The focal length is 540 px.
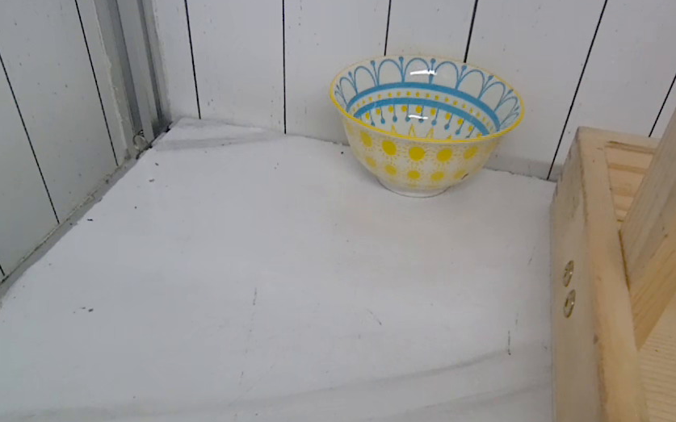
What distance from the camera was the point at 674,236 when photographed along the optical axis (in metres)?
0.208

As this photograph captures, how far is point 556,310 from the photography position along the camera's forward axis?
273mm

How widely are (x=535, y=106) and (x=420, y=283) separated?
0.523ft

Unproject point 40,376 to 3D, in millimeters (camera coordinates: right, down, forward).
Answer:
(-135, 71, 233)

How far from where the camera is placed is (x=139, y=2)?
1.356ft

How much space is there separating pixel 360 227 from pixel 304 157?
0.297 ft

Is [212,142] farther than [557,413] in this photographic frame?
Yes

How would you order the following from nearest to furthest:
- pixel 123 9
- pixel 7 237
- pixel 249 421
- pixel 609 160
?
pixel 249 421 → pixel 609 160 → pixel 7 237 → pixel 123 9

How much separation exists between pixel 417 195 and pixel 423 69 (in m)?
0.083

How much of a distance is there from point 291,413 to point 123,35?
12.40 inches

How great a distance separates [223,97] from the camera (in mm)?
441

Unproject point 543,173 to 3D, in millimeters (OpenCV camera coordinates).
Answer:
(146, -21, 405)

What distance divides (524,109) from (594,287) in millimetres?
161

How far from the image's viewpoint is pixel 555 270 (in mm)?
298

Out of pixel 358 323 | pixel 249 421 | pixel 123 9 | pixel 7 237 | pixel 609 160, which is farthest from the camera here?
pixel 123 9

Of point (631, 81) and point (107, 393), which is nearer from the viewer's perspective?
point (107, 393)

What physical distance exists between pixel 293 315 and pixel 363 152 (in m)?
0.127

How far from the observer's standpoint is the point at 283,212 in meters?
0.348

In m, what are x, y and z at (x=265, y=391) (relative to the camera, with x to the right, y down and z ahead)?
(-0.032, 0.076, 0.231)

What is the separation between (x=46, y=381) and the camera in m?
0.231

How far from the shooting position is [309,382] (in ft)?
0.777

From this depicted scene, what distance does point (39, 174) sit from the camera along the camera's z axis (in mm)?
388

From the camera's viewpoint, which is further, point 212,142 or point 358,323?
point 212,142
